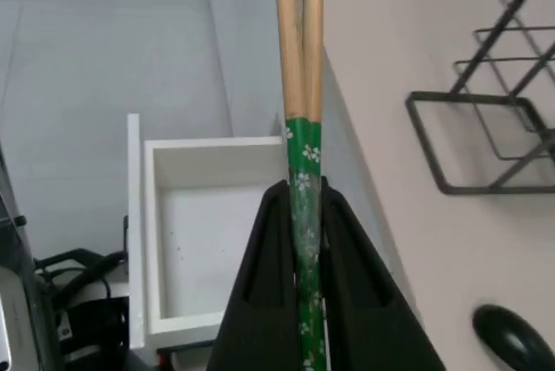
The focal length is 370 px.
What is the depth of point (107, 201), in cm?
111.6
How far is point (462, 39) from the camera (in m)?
0.461
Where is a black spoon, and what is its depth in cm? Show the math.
Position in the image: (511, 337)
Endpoints: (514, 369), (543, 340)
Size in pixels = sqrt((543 - 514)^2 + (369 - 340)^2) = 41 px
Physical size: about 3.0 cm
Distance from the camera = focal length * physical size / size in pixels = 370 * 3.0 / 41 = 27.1 cm
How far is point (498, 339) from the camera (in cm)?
26.4
